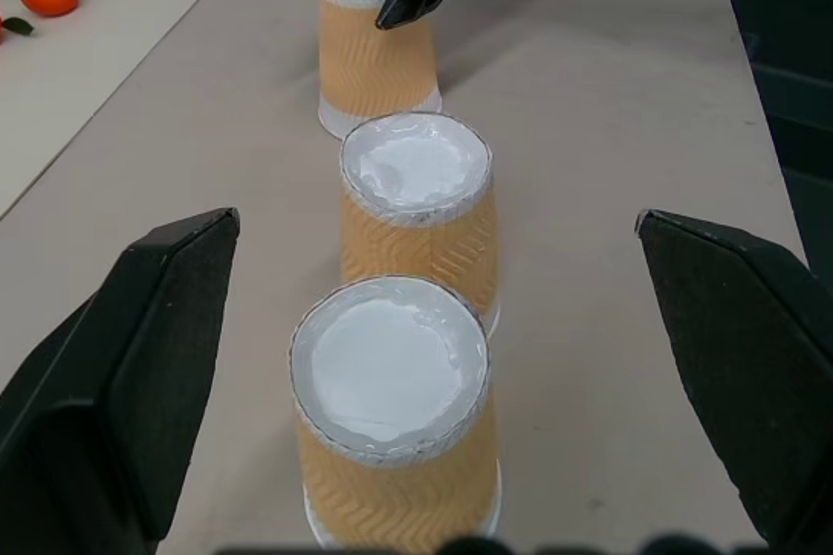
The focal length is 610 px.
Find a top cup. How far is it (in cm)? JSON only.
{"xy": [375, 74], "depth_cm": 30.4}
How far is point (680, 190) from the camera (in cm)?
29.2
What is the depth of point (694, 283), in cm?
8.5
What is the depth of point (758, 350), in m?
0.070
